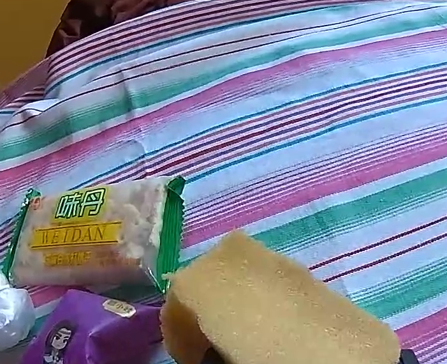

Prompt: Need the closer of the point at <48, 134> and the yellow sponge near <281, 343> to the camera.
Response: yellow sponge near <281, 343>

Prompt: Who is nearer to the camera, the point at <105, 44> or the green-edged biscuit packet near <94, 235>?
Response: green-edged biscuit packet near <94, 235>

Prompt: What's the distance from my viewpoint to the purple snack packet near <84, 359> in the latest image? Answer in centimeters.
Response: 12.9

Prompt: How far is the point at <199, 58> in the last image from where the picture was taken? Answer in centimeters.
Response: 27.0

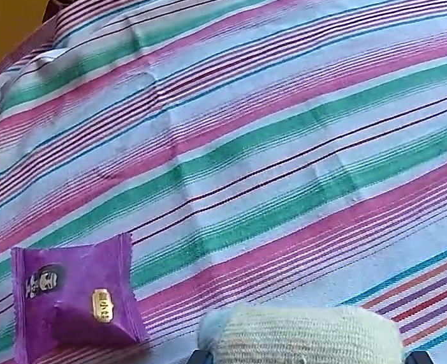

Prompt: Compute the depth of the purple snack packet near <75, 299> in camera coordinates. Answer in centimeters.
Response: 15.5

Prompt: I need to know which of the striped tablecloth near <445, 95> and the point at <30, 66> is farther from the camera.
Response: point at <30, 66>

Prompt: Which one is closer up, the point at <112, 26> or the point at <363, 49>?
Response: point at <363, 49>

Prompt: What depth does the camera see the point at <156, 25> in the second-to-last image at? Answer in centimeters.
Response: 29.2

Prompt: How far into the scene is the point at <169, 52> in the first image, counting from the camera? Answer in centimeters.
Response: 27.4

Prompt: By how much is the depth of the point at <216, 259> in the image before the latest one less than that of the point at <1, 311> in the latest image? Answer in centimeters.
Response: 7.9

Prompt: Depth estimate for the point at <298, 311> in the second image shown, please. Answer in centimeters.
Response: 11.6

